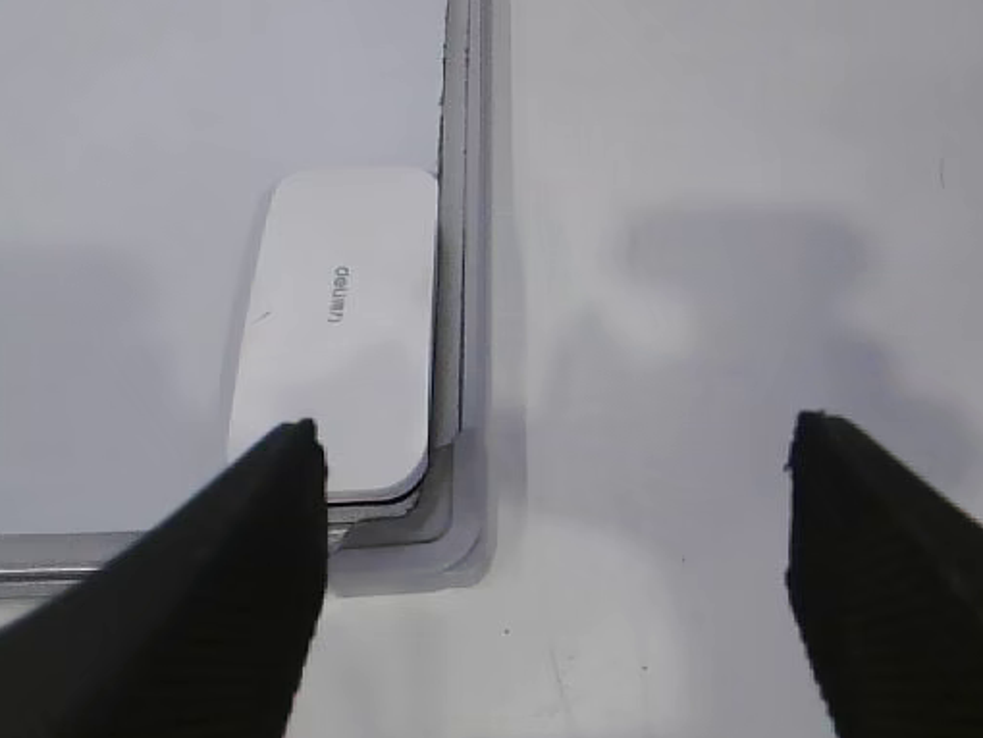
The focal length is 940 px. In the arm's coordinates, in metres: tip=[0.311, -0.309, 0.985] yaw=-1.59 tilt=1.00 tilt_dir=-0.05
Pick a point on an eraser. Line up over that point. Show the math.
Eraser: at (336, 320)
Spot straight below the gripper: (516, 712)
Error right in the image ≈ -0.060 m
Error up in the image ≈ 0.114 m
Image right, in the arm's axes = (cos(yaw), sin(yaw)) = (cos(-1.59), sin(-1.59)) = (-0.019, -1.000)
Image up, in the arm's axes = (-sin(yaw), cos(yaw)) = (1.000, -0.019)
Move = error right × image right + error up × image up = -0.060 × (-0.019, -1.000) + 0.114 × (1.000, -0.019) = (0.115, 0.058) m
Target = tip + move = (0.311, -0.309) + (0.115, 0.058) = (0.426, -0.251) m
Length of the move = √(0.115² + 0.058²) = 0.129 m
Already lined up (within 0.02 m)? 0.129 ≥ 0.02, so no
